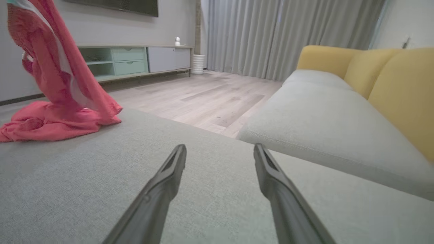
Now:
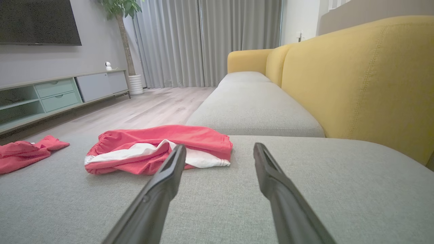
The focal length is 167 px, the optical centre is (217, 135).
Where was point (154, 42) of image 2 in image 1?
[225, 24]
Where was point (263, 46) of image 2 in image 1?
[348, 46]
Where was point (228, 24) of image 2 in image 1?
[311, 13]
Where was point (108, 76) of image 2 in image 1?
[175, 51]
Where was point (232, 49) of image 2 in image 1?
[307, 44]
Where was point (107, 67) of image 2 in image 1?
[176, 43]
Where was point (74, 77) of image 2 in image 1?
[146, 47]
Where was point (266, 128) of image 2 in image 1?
[360, 163]
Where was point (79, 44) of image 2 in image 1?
[156, 15]
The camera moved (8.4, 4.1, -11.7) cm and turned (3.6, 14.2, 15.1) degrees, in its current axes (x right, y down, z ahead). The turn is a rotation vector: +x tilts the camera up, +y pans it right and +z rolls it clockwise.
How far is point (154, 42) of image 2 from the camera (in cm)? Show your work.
Match in image 1: (225, 24)
Lens distortion: small
With the camera's turn undone = (225, 24) rotated by (-3.6, -14.2, -15.1) degrees = (156, 42)
Disparity in x = 156 − 154 = 2 px, too small to triangulate
Estimated depth ≈ 358.5 cm
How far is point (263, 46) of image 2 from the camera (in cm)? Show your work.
Match in image 1: (348, 46)
Lens distortion: too large to triangulate
Estimated depth ≈ 333.4 cm
